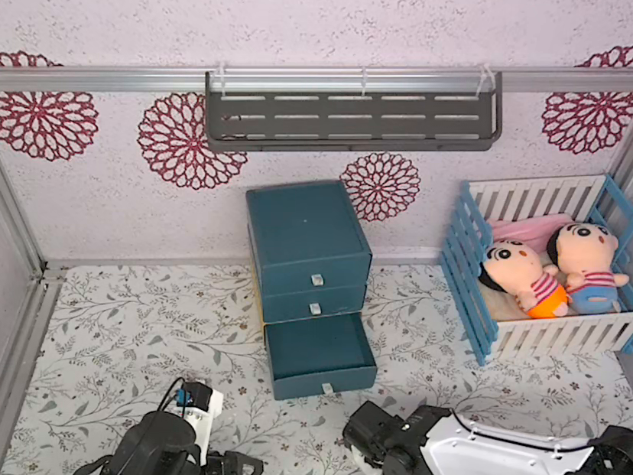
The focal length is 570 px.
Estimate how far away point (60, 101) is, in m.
0.994
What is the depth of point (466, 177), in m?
1.130
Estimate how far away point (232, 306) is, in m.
1.168
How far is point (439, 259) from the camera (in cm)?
124.9
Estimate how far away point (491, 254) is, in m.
1.056
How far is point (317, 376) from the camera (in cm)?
99.9
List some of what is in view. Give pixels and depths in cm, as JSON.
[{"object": "plush doll orange shorts", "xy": [539, 288], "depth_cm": 104.2}, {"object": "blue white toy crib", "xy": [537, 265], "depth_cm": 104.9}, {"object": "plush doll blue shorts", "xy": [582, 252], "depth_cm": 104.2}, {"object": "pink crib blanket", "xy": [537, 230], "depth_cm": 114.8}]
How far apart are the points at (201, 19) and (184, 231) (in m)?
0.444
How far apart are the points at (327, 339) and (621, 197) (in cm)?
62.6
